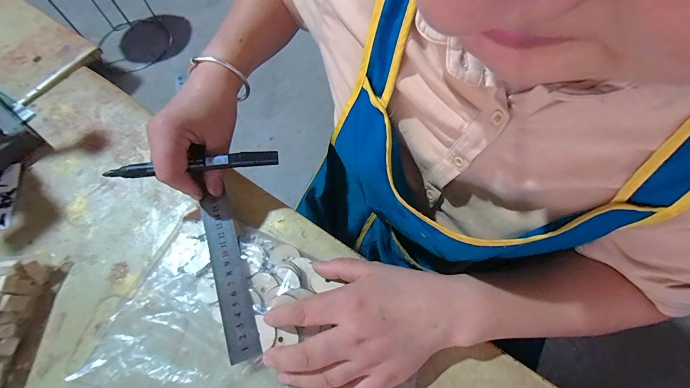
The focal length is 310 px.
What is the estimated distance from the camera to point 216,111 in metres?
0.304

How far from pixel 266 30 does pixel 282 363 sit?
350mm

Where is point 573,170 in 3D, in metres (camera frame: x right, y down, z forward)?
(0.150, -0.016, 0.202)

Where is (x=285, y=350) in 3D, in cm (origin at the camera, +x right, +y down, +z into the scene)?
(-5.0, 13.1, 25.7)

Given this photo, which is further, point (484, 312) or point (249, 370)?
point (249, 370)

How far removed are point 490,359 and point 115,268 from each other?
15.39 inches

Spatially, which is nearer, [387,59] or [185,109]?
[387,59]

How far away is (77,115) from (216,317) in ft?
1.120

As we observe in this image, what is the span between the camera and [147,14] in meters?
1.598

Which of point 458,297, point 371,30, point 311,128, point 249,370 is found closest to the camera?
point 371,30

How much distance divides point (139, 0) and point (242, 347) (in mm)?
1987

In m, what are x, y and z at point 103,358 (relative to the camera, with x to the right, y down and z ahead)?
(-0.227, 0.155, 0.289)

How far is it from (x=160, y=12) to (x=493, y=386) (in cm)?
205.3

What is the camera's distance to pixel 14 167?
372 millimetres

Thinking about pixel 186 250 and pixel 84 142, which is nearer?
pixel 186 250

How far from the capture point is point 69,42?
46.5 centimetres

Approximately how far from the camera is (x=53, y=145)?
0.396 m

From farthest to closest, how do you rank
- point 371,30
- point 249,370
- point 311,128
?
point 311,128 > point 249,370 > point 371,30

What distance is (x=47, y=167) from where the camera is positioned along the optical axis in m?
0.377

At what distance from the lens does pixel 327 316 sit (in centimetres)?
25.0

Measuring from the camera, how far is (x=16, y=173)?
37.0cm

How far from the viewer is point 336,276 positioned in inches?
11.49

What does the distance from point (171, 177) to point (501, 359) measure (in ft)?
1.142
